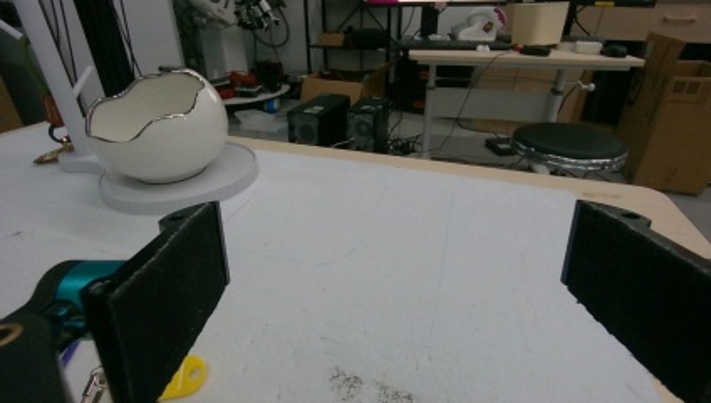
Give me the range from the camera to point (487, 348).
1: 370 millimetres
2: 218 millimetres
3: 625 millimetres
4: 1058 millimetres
2
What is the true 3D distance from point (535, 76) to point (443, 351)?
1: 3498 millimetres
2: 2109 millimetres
2
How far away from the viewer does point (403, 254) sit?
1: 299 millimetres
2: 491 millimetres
1
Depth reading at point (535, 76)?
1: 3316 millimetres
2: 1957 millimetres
2
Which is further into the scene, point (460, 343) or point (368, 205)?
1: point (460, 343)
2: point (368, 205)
2
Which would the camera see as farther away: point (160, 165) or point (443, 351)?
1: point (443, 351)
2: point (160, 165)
2
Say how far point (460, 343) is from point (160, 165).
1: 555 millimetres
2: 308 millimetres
2
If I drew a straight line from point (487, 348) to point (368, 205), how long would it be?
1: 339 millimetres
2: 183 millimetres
2
